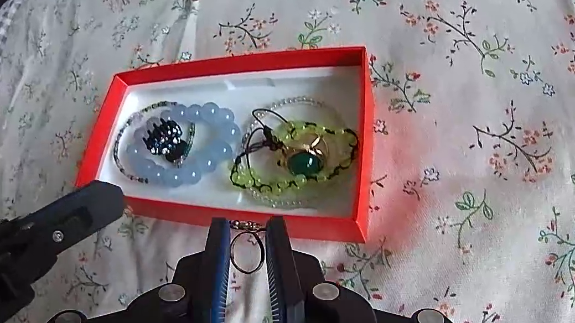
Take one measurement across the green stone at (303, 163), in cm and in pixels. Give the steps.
Real size ≈ 1.7 cm
Edges: (287, 161), (322, 166)
Apparent size = √((322 − 287)² + (166 − 161)²) = 35 px
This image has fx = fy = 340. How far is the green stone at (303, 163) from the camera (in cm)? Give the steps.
Depth = focal length × real size ÷ apparent size = 340 × 1.7 ÷ 35 = 16.5 cm
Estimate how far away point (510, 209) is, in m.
0.14
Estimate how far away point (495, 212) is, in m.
0.14
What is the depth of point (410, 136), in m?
0.19
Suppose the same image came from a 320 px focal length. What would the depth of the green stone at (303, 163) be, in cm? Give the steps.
Depth = focal length × real size ÷ apparent size = 320 × 1.7 ÷ 35 = 15.5 cm
